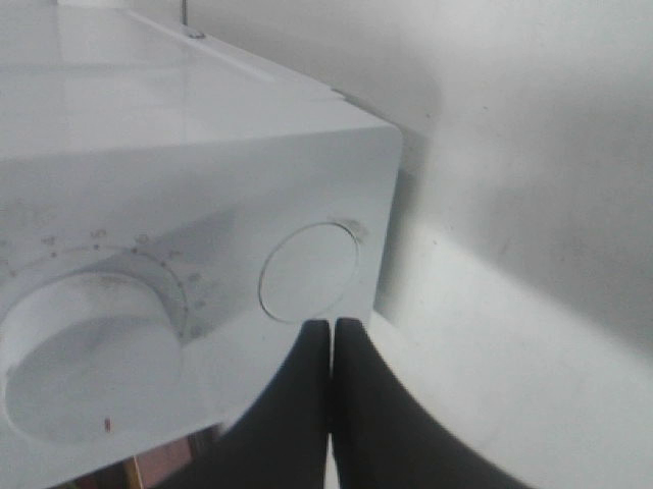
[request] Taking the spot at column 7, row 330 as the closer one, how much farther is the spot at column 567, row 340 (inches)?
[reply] 1.1 inches
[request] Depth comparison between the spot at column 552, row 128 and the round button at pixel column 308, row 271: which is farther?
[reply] the round button at pixel column 308, row 271
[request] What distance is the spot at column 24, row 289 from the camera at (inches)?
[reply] 4.4 inches
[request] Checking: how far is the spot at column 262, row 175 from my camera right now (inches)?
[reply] 5.2 inches
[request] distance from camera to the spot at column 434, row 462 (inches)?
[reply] 2.6 inches
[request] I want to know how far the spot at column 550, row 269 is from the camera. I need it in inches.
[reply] 5.4 inches
